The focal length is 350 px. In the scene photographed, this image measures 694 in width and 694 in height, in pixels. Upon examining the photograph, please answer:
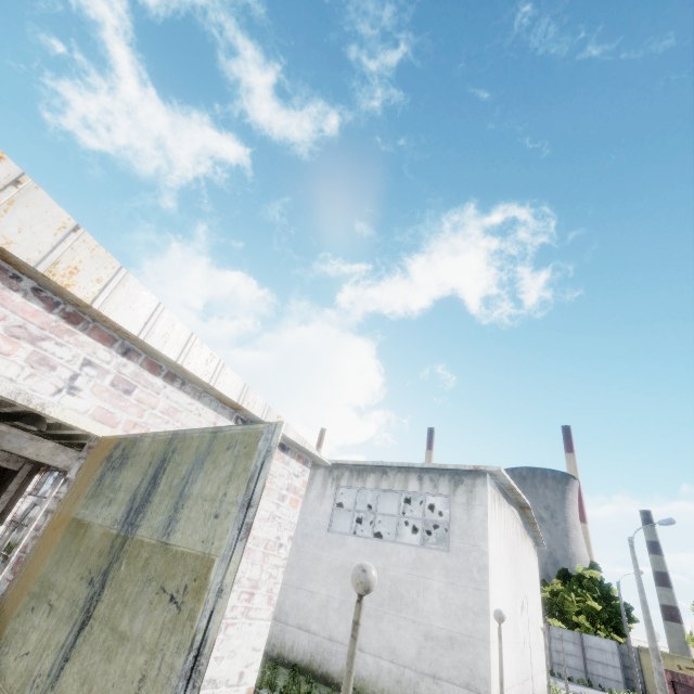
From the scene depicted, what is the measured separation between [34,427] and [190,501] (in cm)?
542

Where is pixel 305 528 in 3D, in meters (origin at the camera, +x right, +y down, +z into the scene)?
(-1.99, 8.68, 16.58)

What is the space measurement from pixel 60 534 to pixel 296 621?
15.1 m

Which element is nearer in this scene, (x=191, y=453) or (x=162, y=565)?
(x=162, y=565)

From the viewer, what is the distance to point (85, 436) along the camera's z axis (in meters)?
7.61

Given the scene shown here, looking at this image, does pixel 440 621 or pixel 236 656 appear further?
pixel 440 621

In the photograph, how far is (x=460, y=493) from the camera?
14102 mm

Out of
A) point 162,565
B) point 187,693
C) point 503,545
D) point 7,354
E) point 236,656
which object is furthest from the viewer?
point 503,545

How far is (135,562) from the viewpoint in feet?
7.01

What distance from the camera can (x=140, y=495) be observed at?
2.54 m

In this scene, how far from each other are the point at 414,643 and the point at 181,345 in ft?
44.7

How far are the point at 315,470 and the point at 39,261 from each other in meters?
16.7

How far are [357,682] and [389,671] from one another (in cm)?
130

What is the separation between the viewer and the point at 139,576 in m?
2.04

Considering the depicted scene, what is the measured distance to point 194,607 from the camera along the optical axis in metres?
1.68

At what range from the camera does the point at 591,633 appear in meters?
35.1

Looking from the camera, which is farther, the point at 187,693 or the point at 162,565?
the point at 162,565

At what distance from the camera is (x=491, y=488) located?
1443cm

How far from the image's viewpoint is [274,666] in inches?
472

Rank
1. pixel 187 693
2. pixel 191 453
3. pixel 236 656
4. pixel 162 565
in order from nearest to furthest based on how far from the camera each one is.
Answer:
pixel 187 693
pixel 162 565
pixel 191 453
pixel 236 656

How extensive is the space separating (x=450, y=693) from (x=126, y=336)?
1423 cm

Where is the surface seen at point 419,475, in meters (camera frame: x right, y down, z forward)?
(3.19, 5.69, 15.37)

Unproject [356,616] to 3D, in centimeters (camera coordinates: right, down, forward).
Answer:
(10, 288, 371)
